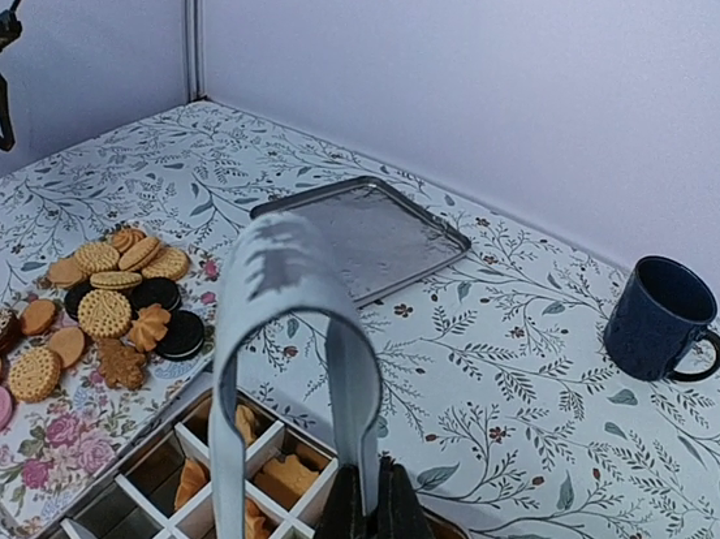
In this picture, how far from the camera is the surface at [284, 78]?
roughly 0.694 m
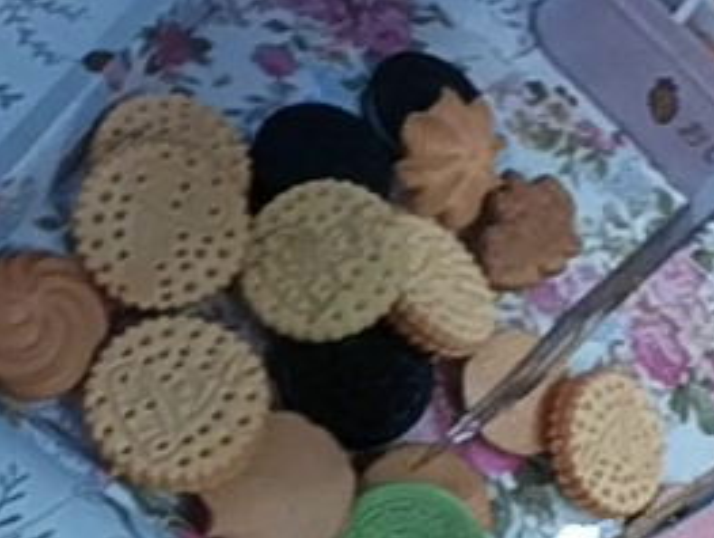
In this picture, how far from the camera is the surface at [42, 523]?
roughly 0.223 m
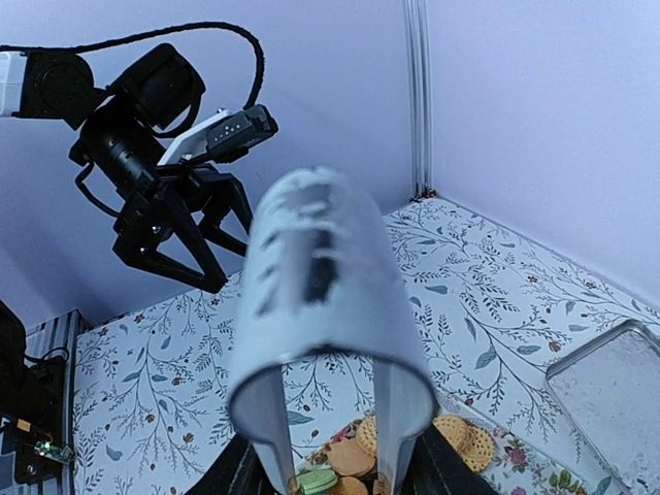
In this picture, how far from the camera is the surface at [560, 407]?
roughly 0.269 m
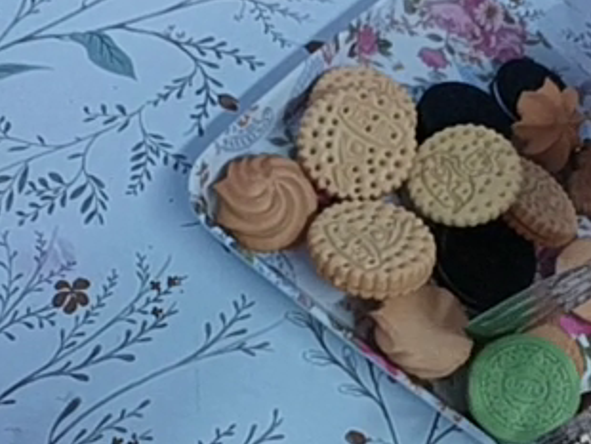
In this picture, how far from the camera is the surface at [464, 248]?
roughly 0.254 m
